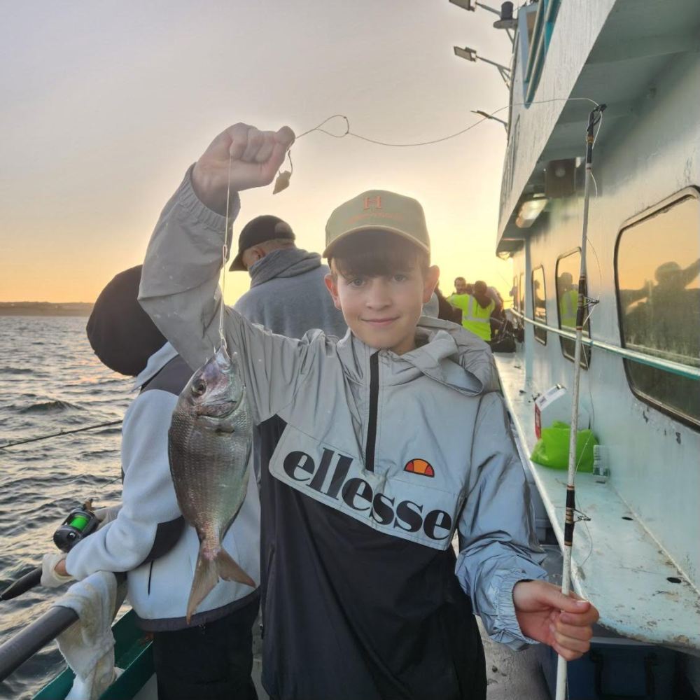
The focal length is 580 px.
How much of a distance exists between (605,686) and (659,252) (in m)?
2.14

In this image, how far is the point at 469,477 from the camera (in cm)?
187

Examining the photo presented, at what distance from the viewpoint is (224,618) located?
2.32m

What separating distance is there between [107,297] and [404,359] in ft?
3.84

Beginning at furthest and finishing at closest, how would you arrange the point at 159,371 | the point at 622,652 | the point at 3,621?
the point at 3,621, the point at 622,652, the point at 159,371

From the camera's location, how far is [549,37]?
12.6ft

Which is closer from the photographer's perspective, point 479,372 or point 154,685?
point 479,372

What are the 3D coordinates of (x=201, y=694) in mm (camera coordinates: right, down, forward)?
(-582, 1353, 2297)

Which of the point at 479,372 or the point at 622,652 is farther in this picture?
the point at 622,652

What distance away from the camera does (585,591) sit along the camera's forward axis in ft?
7.86

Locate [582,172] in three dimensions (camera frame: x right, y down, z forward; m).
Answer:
(1.86, -1.42, 4.67)

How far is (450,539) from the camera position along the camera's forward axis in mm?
1843

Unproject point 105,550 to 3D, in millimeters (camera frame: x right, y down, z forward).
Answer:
(-941, 771, 2246)

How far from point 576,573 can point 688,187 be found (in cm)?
169

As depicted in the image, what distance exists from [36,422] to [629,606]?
18.9 meters

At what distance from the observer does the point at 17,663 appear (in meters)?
2.09

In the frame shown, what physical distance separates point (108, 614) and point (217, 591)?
54 cm

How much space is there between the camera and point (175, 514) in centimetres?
218

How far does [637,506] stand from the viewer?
3178mm

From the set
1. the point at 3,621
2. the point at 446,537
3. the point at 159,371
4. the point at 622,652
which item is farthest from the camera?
the point at 3,621

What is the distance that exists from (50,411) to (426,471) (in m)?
20.5

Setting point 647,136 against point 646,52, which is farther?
point 647,136

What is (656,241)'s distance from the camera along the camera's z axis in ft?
9.30
